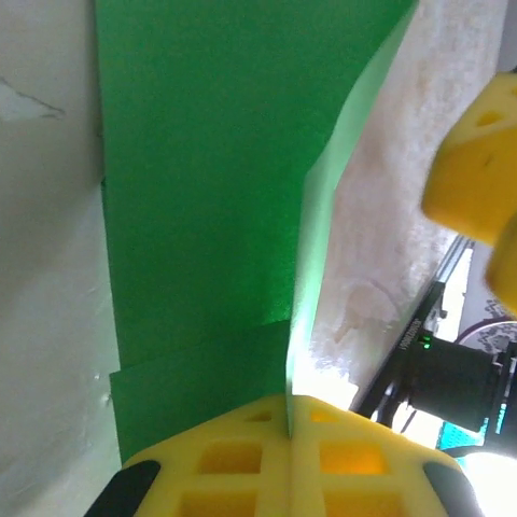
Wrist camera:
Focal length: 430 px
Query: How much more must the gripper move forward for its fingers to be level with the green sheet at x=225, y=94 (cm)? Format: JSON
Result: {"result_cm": 2.5}
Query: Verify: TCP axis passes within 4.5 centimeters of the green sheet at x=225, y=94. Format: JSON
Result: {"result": false}
